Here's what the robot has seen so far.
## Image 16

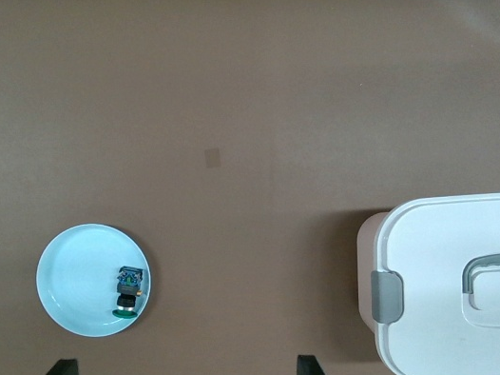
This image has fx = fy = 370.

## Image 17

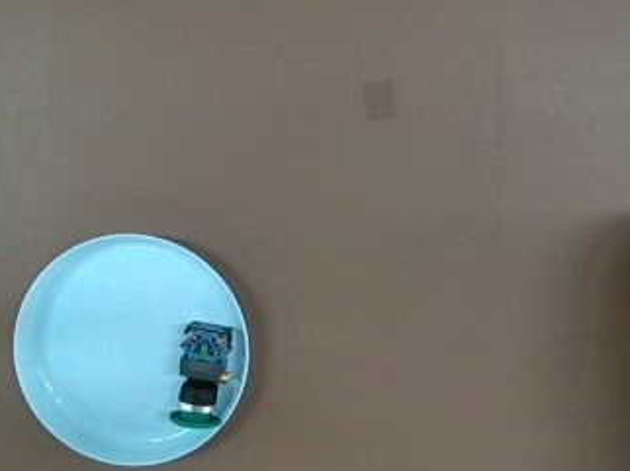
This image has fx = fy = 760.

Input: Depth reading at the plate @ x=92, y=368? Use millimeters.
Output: 606 mm
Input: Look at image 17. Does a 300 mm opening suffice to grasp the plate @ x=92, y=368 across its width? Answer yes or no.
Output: yes
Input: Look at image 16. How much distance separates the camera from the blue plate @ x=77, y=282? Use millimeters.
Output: 606 mm
